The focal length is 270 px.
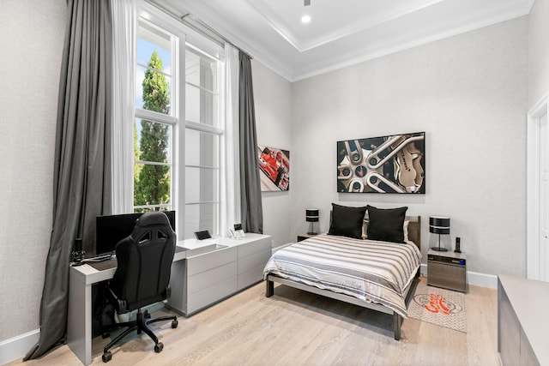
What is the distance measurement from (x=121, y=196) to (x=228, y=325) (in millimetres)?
1624

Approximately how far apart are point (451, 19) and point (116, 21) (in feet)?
13.6

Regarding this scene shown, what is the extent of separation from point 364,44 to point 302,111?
4.99 ft

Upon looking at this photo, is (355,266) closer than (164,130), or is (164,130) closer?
(355,266)

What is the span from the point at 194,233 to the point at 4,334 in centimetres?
184

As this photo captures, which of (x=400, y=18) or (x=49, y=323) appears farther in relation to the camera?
(x=400, y=18)

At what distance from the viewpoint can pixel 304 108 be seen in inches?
204

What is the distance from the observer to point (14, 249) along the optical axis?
6.78ft

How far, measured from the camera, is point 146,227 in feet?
6.94

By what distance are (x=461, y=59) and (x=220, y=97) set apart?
340 centimetres

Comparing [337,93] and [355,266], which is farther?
[337,93]

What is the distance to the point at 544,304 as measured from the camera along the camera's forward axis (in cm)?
152

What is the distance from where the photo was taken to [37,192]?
2.18 m

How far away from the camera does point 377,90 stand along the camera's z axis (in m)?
4.37

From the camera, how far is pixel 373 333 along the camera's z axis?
8.11 feet

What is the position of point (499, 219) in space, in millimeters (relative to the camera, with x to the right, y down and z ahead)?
(2892, 463, 3430)

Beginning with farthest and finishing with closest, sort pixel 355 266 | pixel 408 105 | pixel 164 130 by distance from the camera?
pixel 408 105 > pixel 164 130 > pixel 355 266

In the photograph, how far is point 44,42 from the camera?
2223mm

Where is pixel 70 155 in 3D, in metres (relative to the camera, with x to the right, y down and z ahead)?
(-1.73, -0.23, 2.26)

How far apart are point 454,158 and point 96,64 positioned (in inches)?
173

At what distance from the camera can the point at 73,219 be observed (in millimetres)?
2244

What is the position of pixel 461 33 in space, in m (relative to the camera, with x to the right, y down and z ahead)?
(2.59, -2.06, 3.68)

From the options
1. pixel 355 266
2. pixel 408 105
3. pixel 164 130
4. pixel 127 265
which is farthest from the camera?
pixel 408 105
